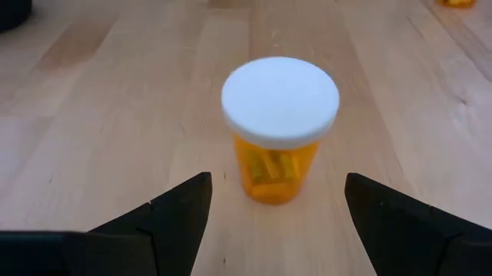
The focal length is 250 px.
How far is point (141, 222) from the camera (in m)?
0.063
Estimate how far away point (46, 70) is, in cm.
21.1
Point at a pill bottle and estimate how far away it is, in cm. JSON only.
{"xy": [280, 98], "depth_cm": 9.4}
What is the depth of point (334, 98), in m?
0.092
